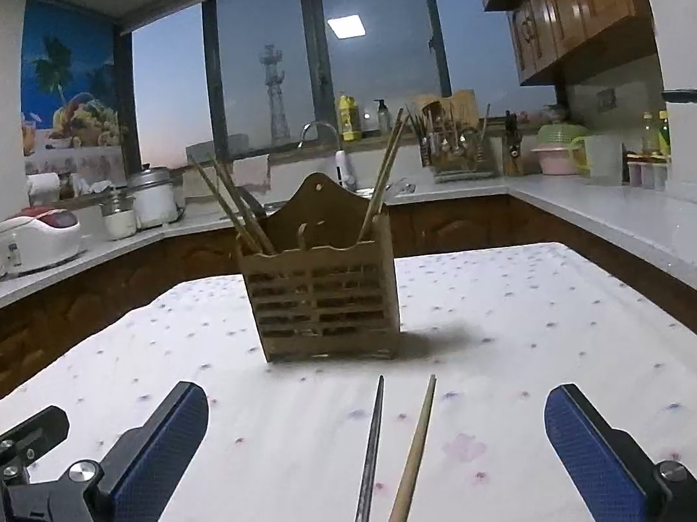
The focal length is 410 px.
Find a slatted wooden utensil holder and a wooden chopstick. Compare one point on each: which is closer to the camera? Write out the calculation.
Slatted wooden utensil holder: pixel (326, 295), depth ~ 38.4 cm
Wooden chopstick: pixel (406, 489), depth ~ 21.6 cm
Depths: 21.6 < 38.4
Closer: wooden chopstick
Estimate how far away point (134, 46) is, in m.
2.063
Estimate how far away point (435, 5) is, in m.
1.857
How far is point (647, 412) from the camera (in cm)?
22.6
